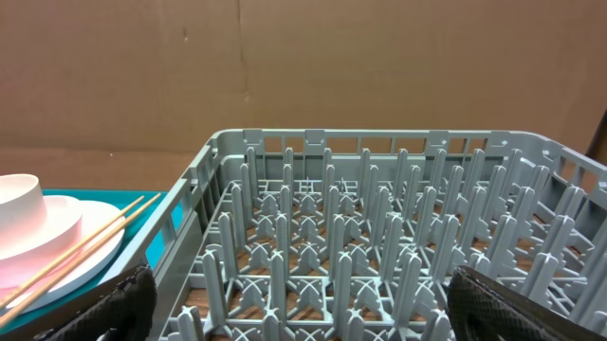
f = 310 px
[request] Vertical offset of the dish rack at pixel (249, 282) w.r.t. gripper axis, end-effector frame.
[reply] Just 15.8 cm down.
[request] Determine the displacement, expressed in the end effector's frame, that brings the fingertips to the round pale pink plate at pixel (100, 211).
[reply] Move 26.2 cm to the left, 14.4 cm down and 26.4 cm forward.
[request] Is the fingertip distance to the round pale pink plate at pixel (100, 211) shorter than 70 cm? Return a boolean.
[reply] true
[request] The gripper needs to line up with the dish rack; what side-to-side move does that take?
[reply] From here, 5.1 cm to the left.
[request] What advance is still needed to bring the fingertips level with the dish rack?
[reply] 15.8 cm ahead.
